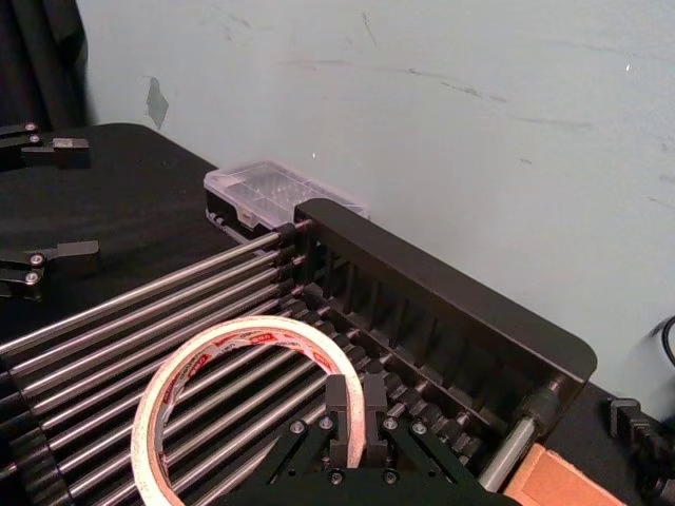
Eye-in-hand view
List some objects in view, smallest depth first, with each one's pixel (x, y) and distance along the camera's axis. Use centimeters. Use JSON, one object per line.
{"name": "black metal dish rack", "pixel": [451, 353], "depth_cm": 25.8}
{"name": "clear plastic organizer box", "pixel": [267, 194], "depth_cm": 40.6}

